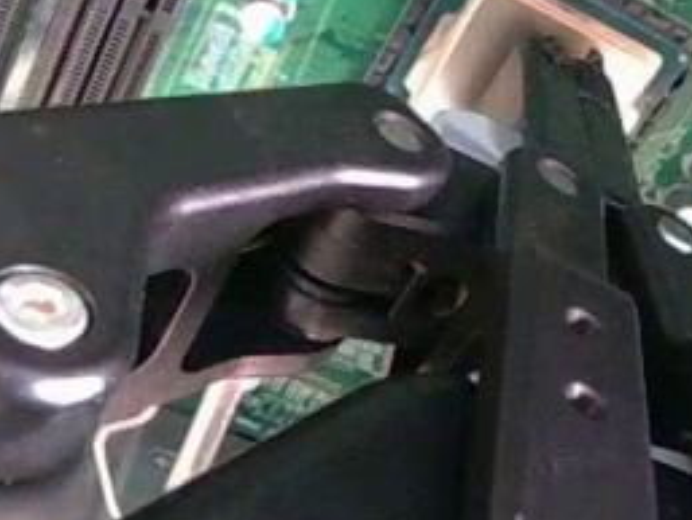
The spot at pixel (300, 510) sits 72 millimetres from the camera.
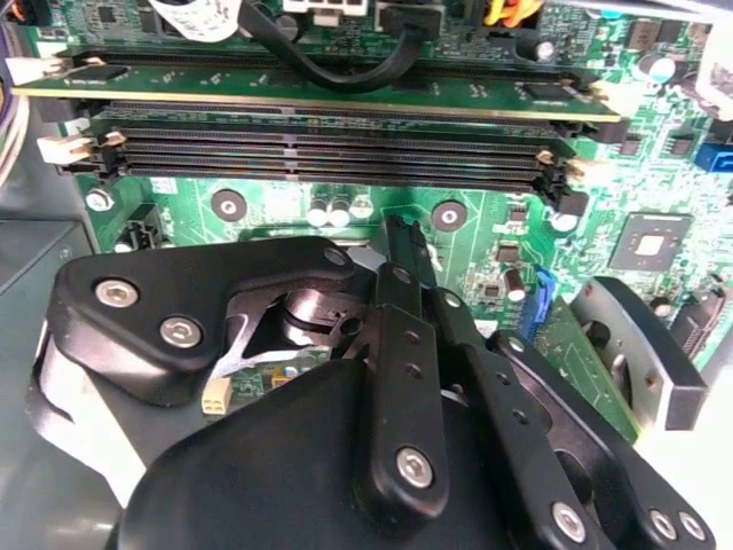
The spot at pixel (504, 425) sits 79 millimetres from the camera.
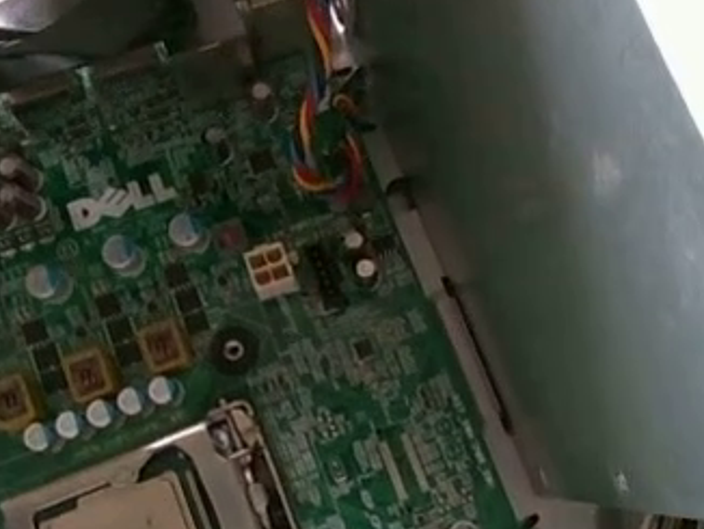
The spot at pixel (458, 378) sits 216 millimetres from the camera.
